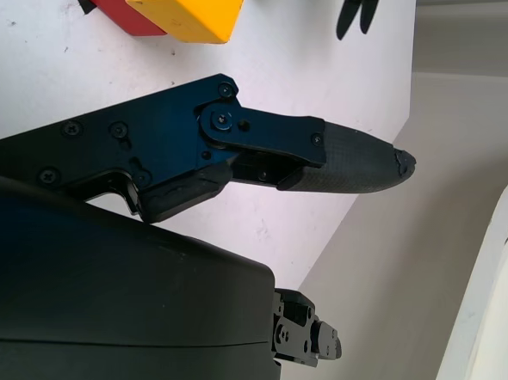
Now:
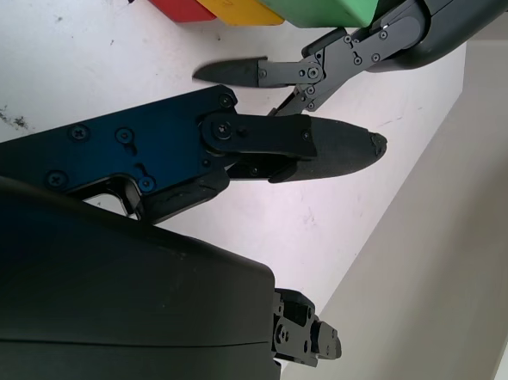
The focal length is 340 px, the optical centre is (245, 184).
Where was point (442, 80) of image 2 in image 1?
[389, 105]
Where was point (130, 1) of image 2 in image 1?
[86, 12]
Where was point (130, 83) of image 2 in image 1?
[83, 89]
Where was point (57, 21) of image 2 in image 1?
[10, 25]
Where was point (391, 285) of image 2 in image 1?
[345, 298]
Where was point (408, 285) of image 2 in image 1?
[361, 298]
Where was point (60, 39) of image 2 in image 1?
[13, 42]
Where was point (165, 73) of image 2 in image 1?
[119, 82]
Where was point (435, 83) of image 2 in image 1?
[382, 108]
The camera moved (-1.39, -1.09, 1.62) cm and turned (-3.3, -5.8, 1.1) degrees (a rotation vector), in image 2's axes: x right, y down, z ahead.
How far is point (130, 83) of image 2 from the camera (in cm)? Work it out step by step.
In image 1: (83, 89)
Lens distortion: small
With the camera's turn undone = (83, 89) rotated by (3.3, 5.8, -1.1) degrees = (119, 75)
Disparity in x = 119 - 130 = -11 px
Pixels from centre = 119 - 245 = -126 px
Depth = (focal length × move right - pixels from centre × move ahead) / disparity = (340 × (-1.39) - (-126) × 1.62) / (-11) = (-472.6 - (-204.12)) / (-11) = -268.48 / (-11) = 24.4 cm
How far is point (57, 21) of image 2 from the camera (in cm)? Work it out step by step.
In image 1: (10, 25)
Lens distortion: small
With the camera's turn undone = (10, 25) rotated by (3.3, 5.8, -1.1) degrees = (49, 15)
Disparity in x = 49 - 57 = -8 px, too small to triangulate
Depth by eye ≈ 19.4 cm
